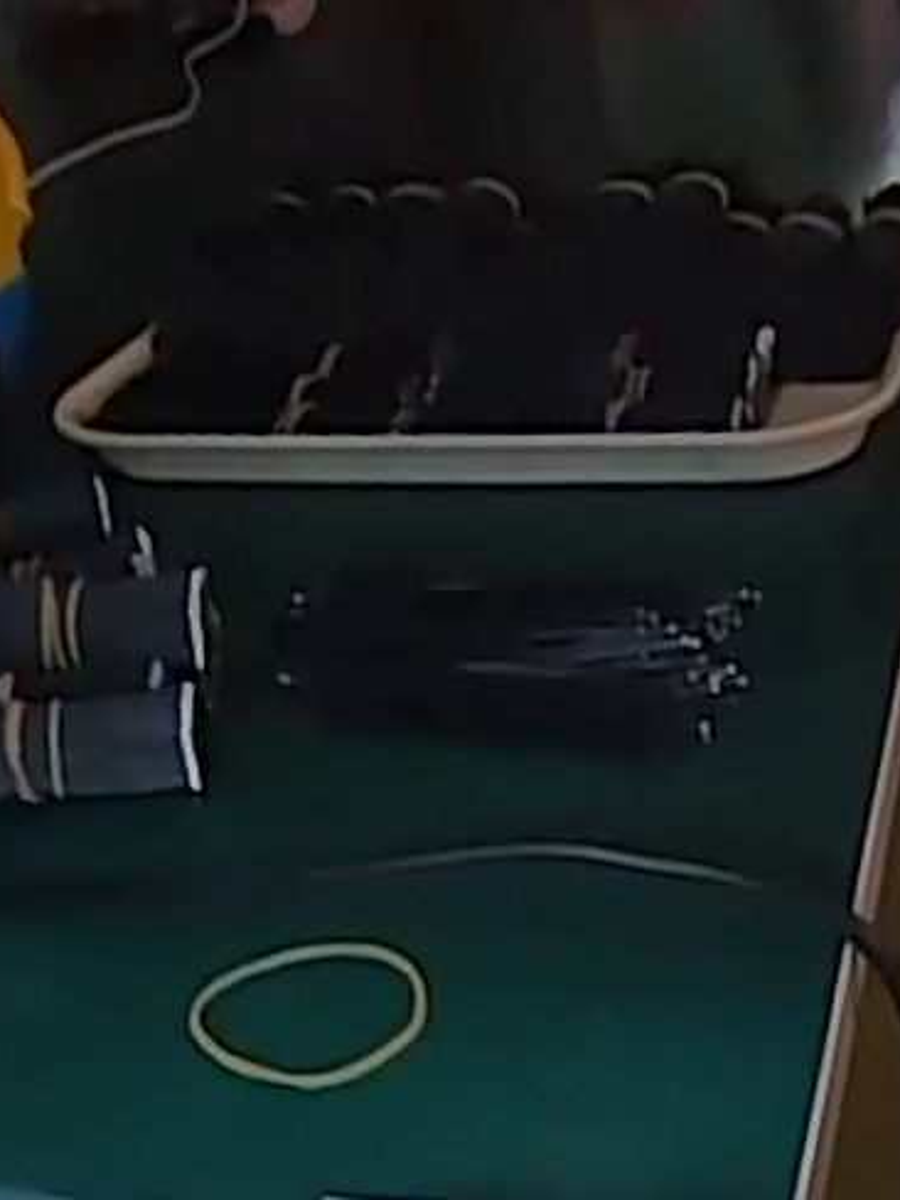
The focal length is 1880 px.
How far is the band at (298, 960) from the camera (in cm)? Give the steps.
Edge pixels: (194, 1045), (430, 987)
Real size: about 5.1 cm
Size in pixels = sqrt((430 - 194)^2 + (1045 - 987)^2) = 243 px
Depth = focal length * real size / size in pixels = 1880 * 5.1 / 243 = 39.5 cm
